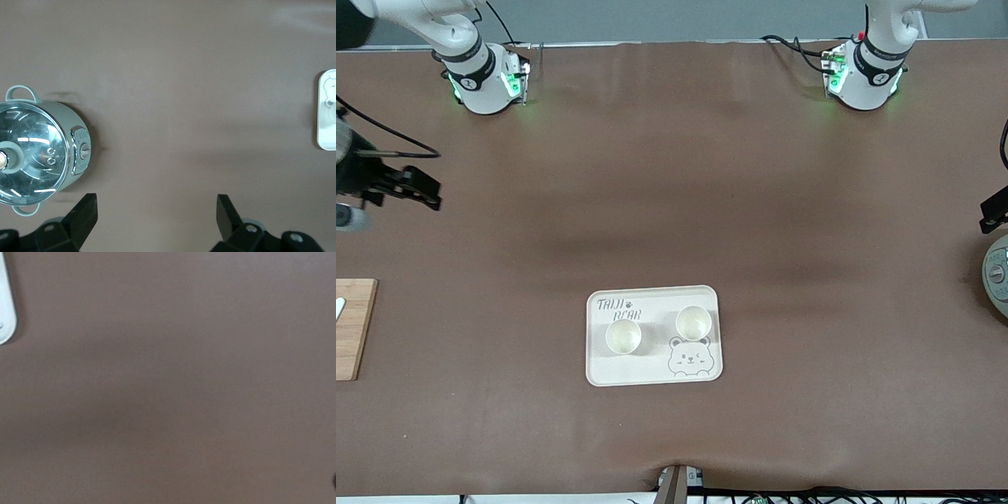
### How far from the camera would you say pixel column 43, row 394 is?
60.3cm.

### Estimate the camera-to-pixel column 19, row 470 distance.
Approximately 62.8cm.

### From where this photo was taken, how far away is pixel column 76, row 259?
Maybe 56.3cm.

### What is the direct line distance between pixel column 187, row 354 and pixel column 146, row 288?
Around 9.8cm.

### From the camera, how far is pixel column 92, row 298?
Roughly 57.2cm.

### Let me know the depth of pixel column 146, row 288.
56.5cm.

